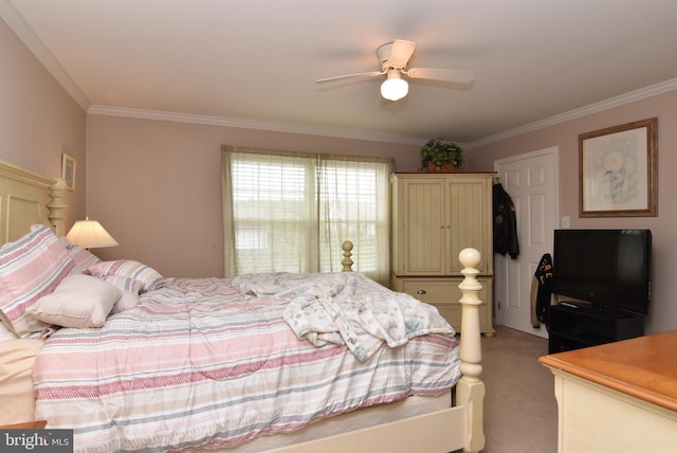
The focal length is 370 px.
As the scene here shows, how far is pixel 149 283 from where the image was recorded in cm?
230

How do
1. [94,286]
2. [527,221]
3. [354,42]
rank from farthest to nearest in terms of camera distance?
1. [527,221]
2. [354,42]
3. [94,286]

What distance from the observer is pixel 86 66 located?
265cm

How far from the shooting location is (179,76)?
283 centimetres

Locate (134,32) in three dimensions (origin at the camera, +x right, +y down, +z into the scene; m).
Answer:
(-1.23, -1.17, 2.21)

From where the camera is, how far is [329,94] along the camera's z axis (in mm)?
3211

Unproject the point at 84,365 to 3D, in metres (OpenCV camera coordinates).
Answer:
(-0.91, 0.50, 1.30)

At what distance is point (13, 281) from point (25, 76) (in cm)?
157

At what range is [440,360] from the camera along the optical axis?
179cm

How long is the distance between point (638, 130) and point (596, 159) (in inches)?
15.7

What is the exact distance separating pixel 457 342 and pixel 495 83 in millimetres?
2167

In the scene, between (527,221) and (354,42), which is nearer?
(354,42)

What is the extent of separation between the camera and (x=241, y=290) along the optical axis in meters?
2.41

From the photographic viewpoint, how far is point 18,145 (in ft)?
7.22

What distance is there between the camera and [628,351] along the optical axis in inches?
40.4

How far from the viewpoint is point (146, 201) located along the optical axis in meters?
3.68

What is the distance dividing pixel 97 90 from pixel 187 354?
2.77 meters

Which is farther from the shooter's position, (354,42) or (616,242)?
(616,242)

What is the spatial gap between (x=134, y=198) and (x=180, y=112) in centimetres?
97

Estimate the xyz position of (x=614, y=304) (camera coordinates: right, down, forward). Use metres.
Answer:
(2.29, 0.65, 3.04)

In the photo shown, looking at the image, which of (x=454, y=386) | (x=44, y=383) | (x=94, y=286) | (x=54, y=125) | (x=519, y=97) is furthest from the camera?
(x=519, y=97)

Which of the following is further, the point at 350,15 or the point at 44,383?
the point at 350,15

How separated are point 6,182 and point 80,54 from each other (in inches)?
45.1
